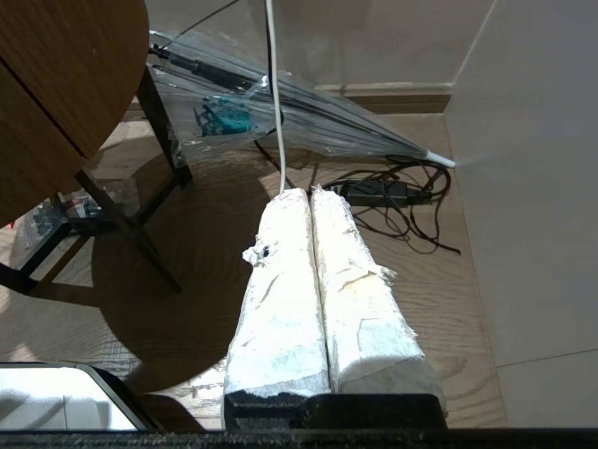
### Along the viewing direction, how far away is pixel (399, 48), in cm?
around 73.7 cm

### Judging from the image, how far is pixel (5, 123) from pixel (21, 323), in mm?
around 593 mm

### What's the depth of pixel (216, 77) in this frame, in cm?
around 69.7 cm

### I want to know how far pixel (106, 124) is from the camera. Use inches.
around 12.5 in

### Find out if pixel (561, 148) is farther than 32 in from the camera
no

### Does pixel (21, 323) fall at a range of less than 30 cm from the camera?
no

